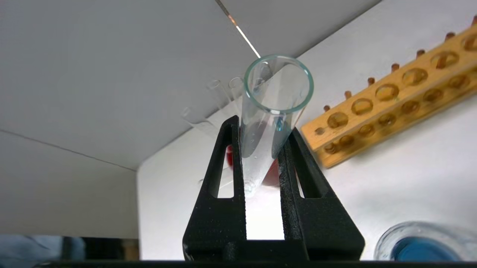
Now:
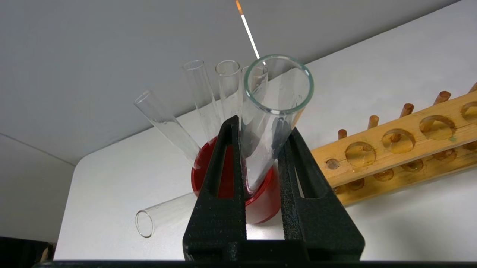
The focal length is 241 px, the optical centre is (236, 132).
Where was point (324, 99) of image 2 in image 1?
[319, 81]
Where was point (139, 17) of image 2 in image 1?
[167, 53]
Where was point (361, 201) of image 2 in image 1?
[354, 155]
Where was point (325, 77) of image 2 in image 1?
[318, 63]
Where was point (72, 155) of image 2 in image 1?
[134, 163]
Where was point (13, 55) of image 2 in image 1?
[90, 98]
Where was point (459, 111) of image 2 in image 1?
[401, 78]
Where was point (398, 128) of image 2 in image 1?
[361, 98]
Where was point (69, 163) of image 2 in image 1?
[131, 169]
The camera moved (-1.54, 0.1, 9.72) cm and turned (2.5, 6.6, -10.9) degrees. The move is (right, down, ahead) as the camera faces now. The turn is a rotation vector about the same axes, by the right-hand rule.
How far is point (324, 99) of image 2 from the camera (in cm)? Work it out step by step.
In image 1: (319, 81)
Lens distortion: small
Without the rotation = (319, 81) rotated by (-2.5, -6.6, 10.9) degrees = (295, 107)
Disparity in x = 295 - 324 = -29 px
Pixels from centre = 295 - 236 = 59 px
Depth = (focal length * move right - pixels from centre * move ahead) / disparity = (241 * (-1.54) - 59 * 9.72) / (-29) = (-371.14 - 573.48) / (-29) = -944.62 / (-29) = 32.6 cm
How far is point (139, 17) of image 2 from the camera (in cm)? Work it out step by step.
In image 1: (167, 53)
Lens distortion: small
Without the rotation = (167, 53) rotated by (-2.5, -6.6, 10.9) degrees = (153, 47)
Disparity in y = 47 - 17 = 30 px
Pixels from centre = 47 - 132 = -85 px
Depth = (focal length * move down - pixels from centre * move ahead) / disparity = (241 * 0.1 - (-85) * 9.72) / 30 = (24.1 - (-826.2)) / 30 = 850.3 / 30 = 28.3 cm
